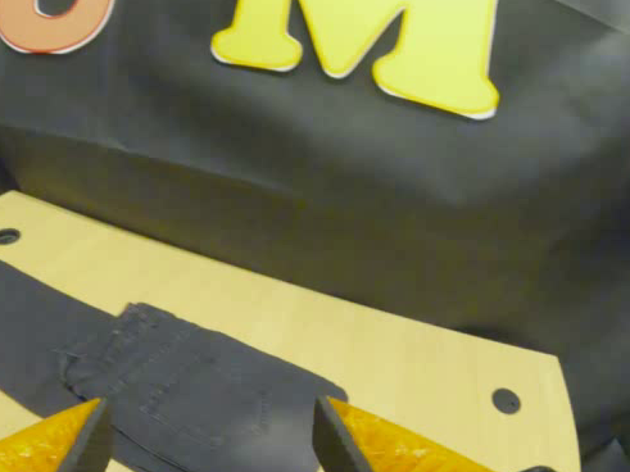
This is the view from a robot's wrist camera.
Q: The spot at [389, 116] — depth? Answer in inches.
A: 19.6 inches
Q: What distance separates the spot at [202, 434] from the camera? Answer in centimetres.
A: 35.3 centimetres
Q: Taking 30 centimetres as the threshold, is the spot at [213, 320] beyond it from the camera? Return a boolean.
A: True
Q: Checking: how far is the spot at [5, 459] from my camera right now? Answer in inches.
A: 3.0 inches
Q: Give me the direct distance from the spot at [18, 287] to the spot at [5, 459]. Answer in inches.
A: 19.7 inches
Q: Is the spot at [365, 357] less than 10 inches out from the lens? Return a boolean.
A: False
